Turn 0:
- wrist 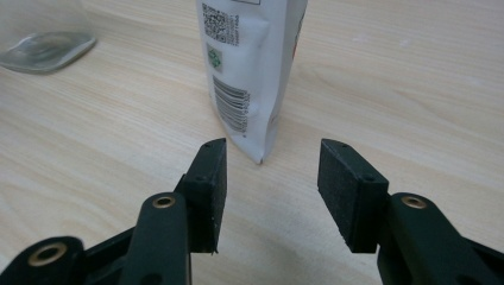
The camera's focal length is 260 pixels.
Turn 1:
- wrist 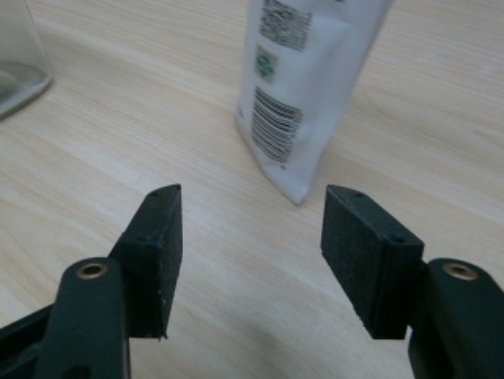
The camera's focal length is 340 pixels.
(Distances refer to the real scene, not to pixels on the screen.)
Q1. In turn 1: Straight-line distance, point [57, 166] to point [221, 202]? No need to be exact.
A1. The Euclidean distance from point [57, 166] to point [221, 202] measures 9 cm.

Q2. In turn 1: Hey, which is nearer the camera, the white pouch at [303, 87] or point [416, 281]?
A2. Between the white pouch at [303, 87] and point [416, 281], the one closer to the camera is point [416, 281].

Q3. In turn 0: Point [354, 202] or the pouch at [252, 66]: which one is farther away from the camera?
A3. Comparing the pouch at [252, 66] and point [354, 202], the more distant object is the pouch at [252, 66].

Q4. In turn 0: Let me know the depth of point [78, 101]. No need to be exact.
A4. The distance from the camera to point [78, 101] comes out to 19 cm.

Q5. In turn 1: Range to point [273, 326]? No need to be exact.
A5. The picture puts point [273, 326] at a depth of 13 cm.

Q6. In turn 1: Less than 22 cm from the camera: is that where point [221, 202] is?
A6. yes

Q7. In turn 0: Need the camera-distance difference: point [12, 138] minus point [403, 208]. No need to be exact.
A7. The additional distance from the camera to point [12, 138], beyond point [403, 208], is 11 cm.

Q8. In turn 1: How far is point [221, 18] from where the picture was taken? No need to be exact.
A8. Seen from the camera, point [221, 18] lies at a depth of 29 cm.

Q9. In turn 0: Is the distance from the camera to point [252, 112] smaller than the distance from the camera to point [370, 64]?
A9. yes

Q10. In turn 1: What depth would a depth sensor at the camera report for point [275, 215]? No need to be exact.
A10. Looking through the camera, point [275, 215] is about 17 cm away.

